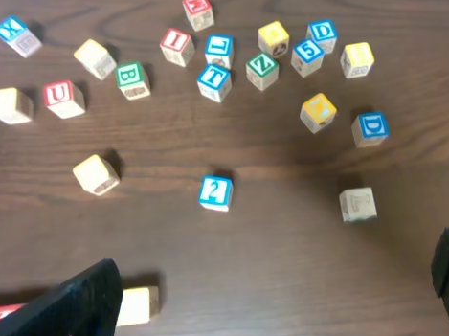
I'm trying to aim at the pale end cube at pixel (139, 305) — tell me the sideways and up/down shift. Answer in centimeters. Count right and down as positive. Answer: -13, 17
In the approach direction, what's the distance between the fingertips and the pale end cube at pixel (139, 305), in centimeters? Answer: 14
